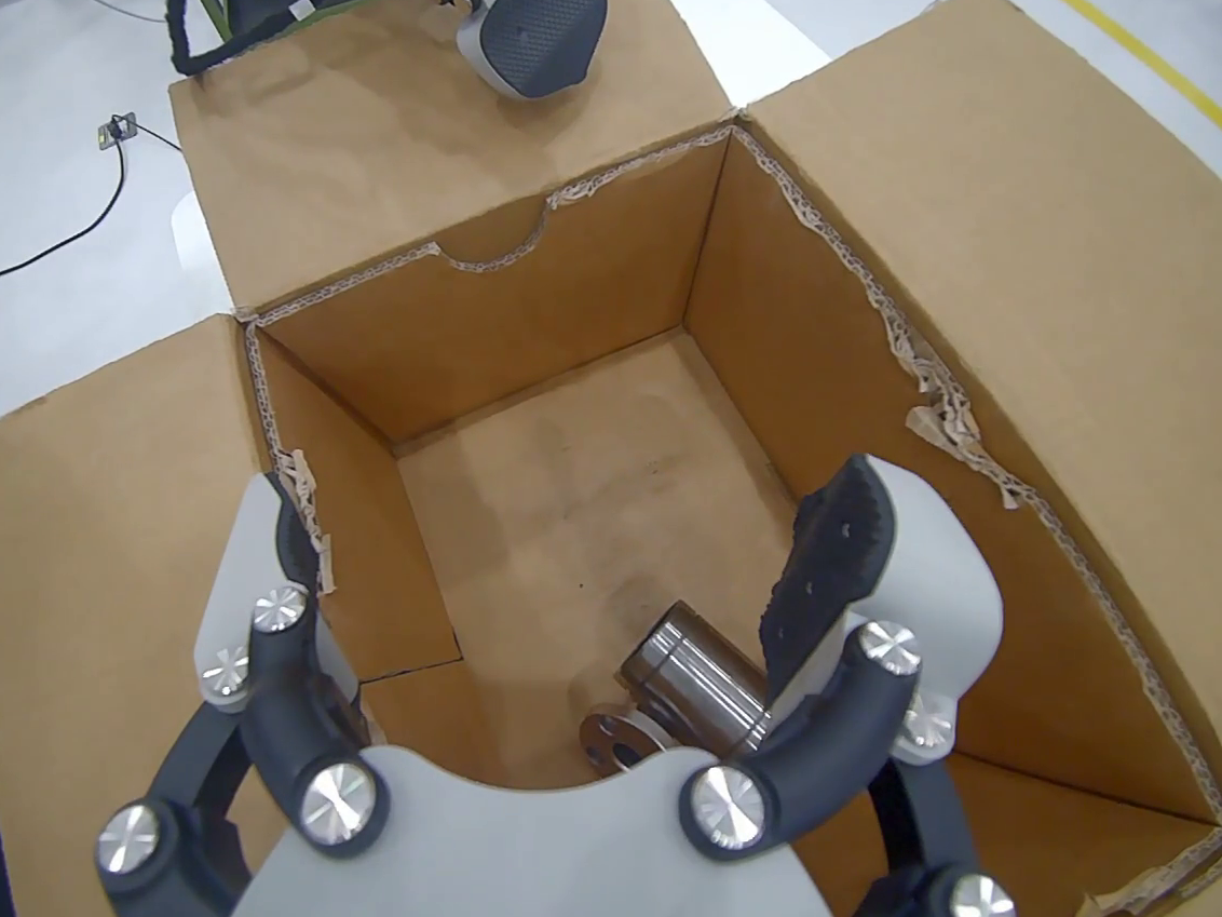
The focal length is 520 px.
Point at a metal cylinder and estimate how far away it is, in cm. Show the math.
Location: (687, 677)
Opposite edges: (667, 731), (736, 650)
Size in the image = √((736 - 667)² + (731 - 650)²) = 106 px
True size ≈ 5.2 cm
Depth = focal length × true size / size in the image = 520 × 5.2 / 106 = 25.5 cm
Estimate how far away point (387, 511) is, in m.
0.278
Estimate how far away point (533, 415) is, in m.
0.342
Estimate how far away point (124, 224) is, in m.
1.249
